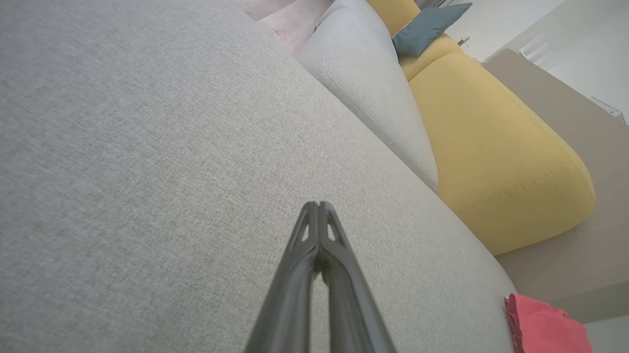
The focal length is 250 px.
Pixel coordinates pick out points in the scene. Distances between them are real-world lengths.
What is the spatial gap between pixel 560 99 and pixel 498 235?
0.76 metres

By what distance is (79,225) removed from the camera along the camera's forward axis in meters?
0.12

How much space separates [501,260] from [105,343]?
106.8 cm

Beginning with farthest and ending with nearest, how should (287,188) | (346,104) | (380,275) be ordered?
(346,104) → (380,275) → (287,188)

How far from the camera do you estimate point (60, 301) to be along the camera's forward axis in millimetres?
105

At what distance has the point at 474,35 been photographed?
1947 millimetres

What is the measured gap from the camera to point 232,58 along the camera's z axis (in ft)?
0.92

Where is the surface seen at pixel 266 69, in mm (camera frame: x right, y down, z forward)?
(-60, -135, 316)

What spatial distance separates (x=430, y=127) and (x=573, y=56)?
1229 mm

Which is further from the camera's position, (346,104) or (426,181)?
(426,181)

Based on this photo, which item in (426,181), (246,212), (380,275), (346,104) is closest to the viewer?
(246,212)

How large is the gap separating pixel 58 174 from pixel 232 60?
20.4 centimetres

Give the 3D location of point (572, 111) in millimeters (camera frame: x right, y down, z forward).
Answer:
(1046, -265, 952)

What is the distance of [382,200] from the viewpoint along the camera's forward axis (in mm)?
325

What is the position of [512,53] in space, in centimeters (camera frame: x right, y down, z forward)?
(119.7, -74.6, 146.1)

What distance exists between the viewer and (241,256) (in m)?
0.17

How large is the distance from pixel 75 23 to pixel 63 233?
0.543 ft

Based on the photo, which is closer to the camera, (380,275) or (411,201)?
(380,275)

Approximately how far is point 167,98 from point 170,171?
6.6cm

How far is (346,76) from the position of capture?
2.098 ft

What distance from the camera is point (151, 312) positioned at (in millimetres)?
124

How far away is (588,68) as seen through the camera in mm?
1292

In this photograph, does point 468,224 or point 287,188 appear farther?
point 468,224
